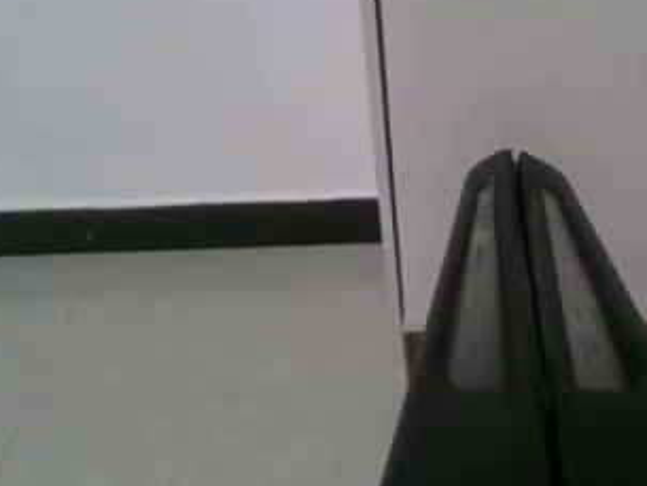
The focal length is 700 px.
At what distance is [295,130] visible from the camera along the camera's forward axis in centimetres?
74.5

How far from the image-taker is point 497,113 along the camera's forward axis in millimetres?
438

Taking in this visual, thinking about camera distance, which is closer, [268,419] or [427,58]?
[427,58]

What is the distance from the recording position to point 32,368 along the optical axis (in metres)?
0.783

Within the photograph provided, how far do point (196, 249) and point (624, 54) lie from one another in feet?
1.899

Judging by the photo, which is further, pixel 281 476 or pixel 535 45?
pixel 281 476

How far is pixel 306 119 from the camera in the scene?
0.736 meters

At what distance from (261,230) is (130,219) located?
144 millimetres

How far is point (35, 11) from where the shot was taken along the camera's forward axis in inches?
27.21

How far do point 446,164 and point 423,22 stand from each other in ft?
0.350

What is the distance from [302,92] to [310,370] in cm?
28.6

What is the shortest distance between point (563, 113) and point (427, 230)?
134 millimetres

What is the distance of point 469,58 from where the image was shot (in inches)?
16.27

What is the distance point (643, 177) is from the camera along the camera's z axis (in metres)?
0.465

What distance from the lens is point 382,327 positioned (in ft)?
2.470

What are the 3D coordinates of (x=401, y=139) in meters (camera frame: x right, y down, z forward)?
(0.052, -0.070, 0.458)

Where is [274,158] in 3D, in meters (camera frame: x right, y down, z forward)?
(-0.051, -0.094, 0.771)

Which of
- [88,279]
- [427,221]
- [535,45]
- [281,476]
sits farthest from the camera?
[88,279]

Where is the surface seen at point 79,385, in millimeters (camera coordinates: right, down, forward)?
(-241, 142, 761)

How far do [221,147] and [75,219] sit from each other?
194 millimetres

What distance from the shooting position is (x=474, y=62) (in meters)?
0.415

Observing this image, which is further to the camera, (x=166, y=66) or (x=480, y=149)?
(x=166, y=66)

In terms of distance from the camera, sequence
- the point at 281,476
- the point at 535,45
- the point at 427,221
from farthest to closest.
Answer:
the point at 281,476 → the point at 427,221 → the point at 535,45
